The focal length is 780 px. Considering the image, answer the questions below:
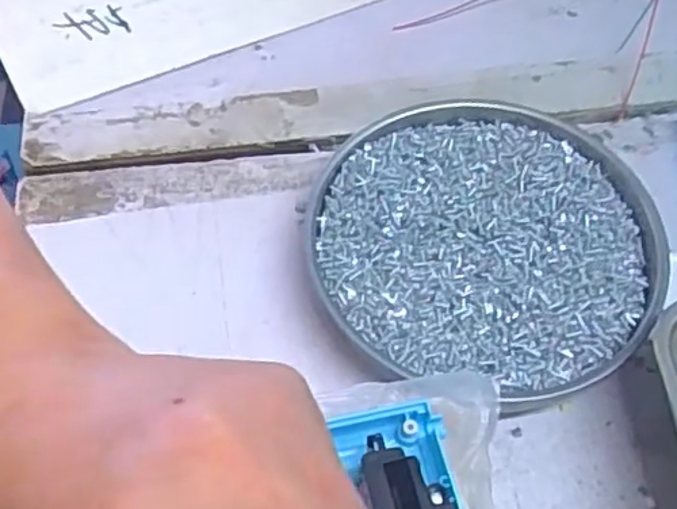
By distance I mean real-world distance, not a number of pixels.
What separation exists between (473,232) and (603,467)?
0.102m

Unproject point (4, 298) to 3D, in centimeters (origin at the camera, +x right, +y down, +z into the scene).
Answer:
(-8.4, 1.1, 19.7)

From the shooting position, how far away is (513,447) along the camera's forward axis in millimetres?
278

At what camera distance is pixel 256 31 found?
0.389m

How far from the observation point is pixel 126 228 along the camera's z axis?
33.4 cm

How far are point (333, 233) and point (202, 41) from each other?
0.139m

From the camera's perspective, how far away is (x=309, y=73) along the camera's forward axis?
376 millimetres

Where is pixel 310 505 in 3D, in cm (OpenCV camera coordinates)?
(-0.5, 4.6, 14.3)

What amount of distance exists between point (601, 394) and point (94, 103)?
25.3cm

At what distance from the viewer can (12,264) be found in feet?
0.674

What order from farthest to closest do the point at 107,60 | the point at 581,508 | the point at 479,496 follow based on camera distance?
the point at 107,60, the point at 581,508, the point at 479,496

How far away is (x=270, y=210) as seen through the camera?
0.338 m

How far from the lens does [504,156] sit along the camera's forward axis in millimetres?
329

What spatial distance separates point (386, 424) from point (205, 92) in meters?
0.195

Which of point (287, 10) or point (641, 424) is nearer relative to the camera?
point (641, 424)

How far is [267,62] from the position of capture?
0.379 m

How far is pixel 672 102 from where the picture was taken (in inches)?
14.49

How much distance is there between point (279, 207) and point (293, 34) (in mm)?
104

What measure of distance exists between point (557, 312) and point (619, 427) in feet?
0.155

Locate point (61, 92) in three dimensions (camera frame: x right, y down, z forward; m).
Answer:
(-0.128, -0.075, 0.363)

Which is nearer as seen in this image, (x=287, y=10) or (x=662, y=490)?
(x=662, y=490)

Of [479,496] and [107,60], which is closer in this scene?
[479,496]

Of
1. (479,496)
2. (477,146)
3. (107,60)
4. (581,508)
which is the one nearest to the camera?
(479,496)
